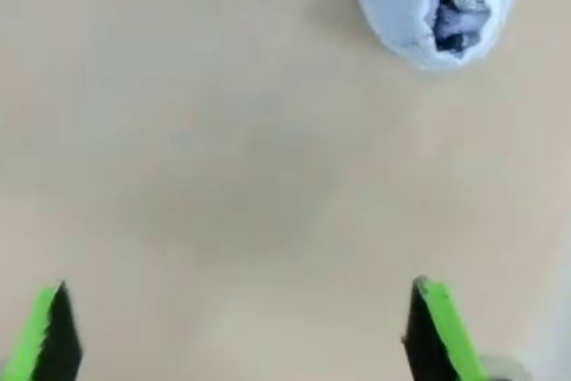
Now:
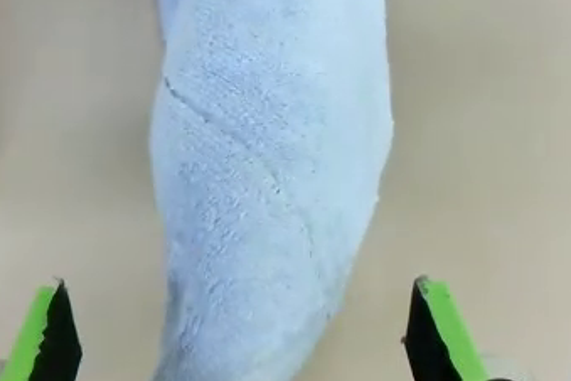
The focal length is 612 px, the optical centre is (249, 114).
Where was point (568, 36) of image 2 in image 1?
out of view
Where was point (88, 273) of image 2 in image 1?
[214, 45]
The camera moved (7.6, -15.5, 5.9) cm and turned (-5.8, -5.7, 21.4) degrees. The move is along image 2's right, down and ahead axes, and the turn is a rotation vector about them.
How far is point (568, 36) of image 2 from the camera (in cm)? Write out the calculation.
In image 1: out of view, so can't triangulate
Depth by eye ≈ 27.4 cm
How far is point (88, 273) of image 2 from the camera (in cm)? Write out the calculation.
In image 1: (214, 45)
Lens distortion: too large to triangulate
Depth by eye ≈ 29.9 cm
